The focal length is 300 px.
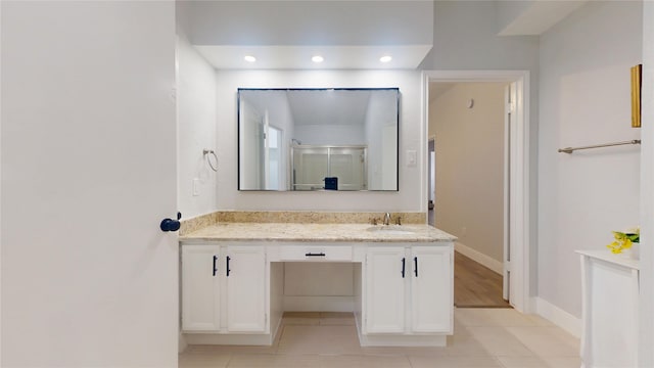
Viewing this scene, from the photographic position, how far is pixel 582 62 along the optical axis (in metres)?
2.19

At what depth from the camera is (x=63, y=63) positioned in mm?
731

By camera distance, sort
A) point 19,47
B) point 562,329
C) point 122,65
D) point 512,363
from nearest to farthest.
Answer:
point 19,47
point 122,65
point 512,363
point 562,329

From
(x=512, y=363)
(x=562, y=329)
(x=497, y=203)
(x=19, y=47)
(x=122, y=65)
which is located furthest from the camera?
(x=497, y=203)

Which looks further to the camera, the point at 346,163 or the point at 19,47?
the point at 346,163

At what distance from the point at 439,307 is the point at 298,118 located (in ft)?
6.07

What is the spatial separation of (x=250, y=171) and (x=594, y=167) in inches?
102

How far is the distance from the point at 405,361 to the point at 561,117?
2199 mm

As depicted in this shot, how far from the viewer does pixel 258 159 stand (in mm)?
2660

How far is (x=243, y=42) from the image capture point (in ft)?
7.18

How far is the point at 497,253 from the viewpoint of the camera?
3.85m

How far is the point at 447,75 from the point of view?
2.61 meters

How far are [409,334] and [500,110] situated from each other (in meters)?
3.06

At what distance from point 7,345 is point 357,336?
2.02 m

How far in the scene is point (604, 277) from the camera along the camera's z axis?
1.59 m

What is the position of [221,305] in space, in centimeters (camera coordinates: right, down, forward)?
(-71, 81, 202)

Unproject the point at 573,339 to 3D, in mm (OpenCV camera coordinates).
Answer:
(1805, 1140, 2195)

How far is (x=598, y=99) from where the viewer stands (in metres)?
2.07

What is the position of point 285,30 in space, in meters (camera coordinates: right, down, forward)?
(-0.30, -1.12, 2.19)

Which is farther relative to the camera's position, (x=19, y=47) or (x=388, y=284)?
(x=388, y=284)

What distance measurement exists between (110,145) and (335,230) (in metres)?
1.64

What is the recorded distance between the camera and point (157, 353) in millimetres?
1076

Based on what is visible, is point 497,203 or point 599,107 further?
point 497,203
